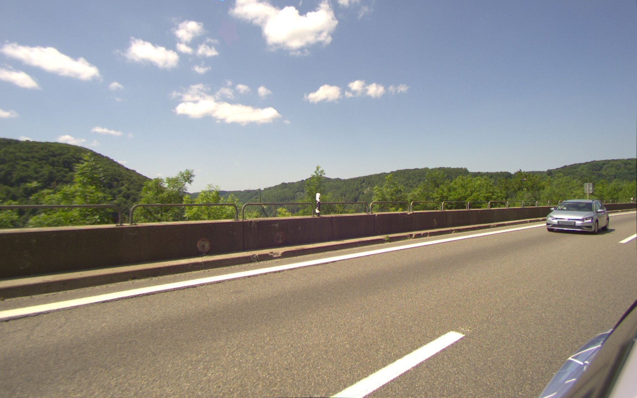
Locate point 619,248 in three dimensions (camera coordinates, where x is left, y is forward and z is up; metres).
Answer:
(-8.84, 9.55, -1.48)

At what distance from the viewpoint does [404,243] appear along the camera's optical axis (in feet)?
33.5

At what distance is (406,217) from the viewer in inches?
493

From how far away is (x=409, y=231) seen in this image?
1200 centimetres

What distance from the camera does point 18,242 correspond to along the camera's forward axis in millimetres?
5304

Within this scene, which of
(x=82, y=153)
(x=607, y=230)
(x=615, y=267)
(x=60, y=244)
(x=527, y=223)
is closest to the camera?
(x=60, y=244)

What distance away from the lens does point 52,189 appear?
13891 millimetres

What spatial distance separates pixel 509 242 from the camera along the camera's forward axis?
10.8 metres

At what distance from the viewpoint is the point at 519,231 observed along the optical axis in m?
14.2

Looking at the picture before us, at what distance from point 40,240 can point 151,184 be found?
35.8 ft

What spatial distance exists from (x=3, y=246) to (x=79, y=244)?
38.5 inches

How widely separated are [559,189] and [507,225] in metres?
30.8

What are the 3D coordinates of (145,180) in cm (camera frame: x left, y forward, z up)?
(837, 1636, 72)

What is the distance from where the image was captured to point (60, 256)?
18.5ft

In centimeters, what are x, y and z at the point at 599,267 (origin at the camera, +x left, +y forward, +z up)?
(-606, 699, -147)

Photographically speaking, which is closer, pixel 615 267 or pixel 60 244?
pixel 60 244

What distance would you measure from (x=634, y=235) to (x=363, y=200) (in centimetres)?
1117

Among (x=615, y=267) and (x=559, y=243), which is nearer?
(x=615, y=267)

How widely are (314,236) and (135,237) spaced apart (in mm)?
4621

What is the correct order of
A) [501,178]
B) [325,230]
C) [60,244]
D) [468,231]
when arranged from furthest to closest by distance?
[501,178] > [468,231] > [325,230] > [60,244]

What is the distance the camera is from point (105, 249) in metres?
6.05

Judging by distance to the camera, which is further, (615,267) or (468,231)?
(468,231)

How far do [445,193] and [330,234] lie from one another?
2080cm
